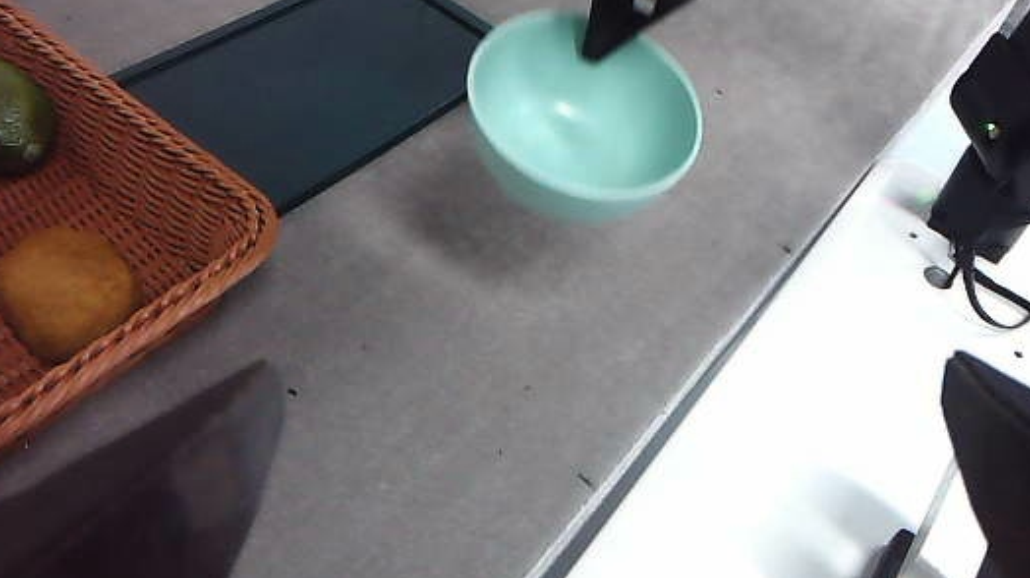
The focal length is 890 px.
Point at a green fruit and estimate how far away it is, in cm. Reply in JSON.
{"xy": [6, 115], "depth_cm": 48.5}
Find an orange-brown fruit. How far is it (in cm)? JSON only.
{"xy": [63, 291], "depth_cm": 42.0}
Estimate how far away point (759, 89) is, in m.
0.728
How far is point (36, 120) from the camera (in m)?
0.495
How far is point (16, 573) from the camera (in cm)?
7.5
